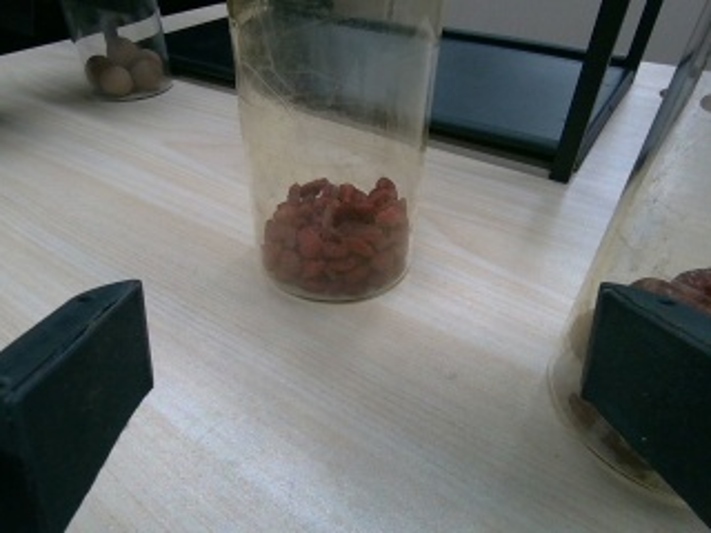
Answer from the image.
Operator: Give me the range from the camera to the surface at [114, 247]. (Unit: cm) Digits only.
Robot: 20.9
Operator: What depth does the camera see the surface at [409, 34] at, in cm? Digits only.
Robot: 13.6
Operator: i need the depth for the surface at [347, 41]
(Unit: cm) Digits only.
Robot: 13.2
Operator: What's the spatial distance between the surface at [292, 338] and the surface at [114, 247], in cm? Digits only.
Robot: 9.9
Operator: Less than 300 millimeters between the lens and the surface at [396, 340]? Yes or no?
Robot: Yes.
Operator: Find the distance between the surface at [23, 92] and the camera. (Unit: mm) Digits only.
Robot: 359
